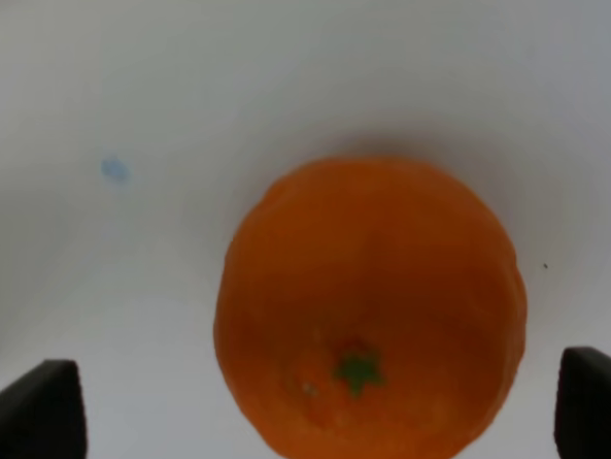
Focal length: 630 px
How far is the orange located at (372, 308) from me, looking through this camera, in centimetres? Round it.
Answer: 13 cm
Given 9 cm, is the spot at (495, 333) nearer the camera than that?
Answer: no
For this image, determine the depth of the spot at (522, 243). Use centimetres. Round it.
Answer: 19 cm
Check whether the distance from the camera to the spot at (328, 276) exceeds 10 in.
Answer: no
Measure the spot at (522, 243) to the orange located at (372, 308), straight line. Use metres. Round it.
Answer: 0.08 m
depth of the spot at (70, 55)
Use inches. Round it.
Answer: 7 in
